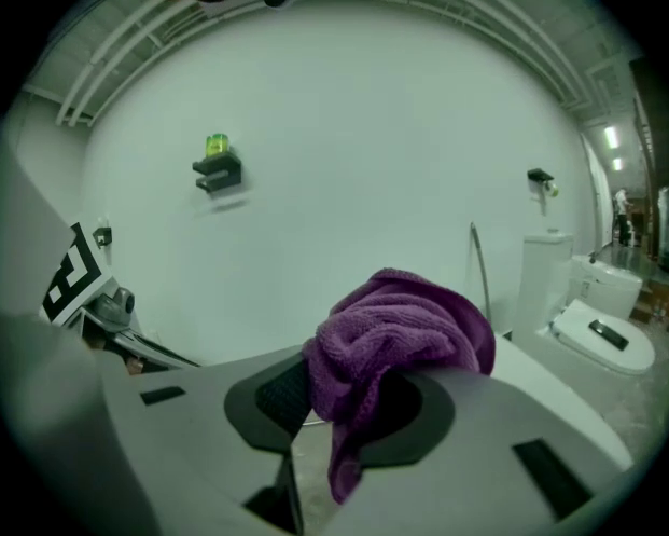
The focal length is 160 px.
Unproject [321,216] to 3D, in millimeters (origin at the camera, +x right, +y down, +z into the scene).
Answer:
(-47, -188, 576)

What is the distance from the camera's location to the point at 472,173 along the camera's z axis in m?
0.555

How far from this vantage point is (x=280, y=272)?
23.83 inches

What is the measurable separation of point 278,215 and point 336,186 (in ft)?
0.786

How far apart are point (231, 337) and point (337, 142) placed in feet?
3.073

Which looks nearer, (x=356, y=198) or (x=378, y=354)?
(x=378, y=354)

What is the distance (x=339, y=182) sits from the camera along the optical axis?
1.825 feet

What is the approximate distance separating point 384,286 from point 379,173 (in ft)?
1.967

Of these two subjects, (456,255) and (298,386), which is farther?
(456,255)

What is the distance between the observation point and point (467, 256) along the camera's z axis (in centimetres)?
62.2

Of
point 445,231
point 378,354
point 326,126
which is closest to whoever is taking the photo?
point 378,354

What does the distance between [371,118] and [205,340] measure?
4.110 feet

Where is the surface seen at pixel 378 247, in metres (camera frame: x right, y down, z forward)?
(0.168, -0.078, 0.602)

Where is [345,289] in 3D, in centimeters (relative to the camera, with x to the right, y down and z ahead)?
(4.2, 8.4, 62.6)

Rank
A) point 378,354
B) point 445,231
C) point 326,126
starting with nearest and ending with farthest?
point 378,354 → point 326,126 → point 445,231

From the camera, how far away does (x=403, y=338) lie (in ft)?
0.247

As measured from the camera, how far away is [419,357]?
71 millimetres

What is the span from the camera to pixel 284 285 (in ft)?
2.015

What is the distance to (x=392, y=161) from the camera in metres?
0.545

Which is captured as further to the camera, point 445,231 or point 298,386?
point 445,231

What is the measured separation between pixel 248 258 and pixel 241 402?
631 mm

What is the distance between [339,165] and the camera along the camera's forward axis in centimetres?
54.5

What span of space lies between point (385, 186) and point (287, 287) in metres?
0.541
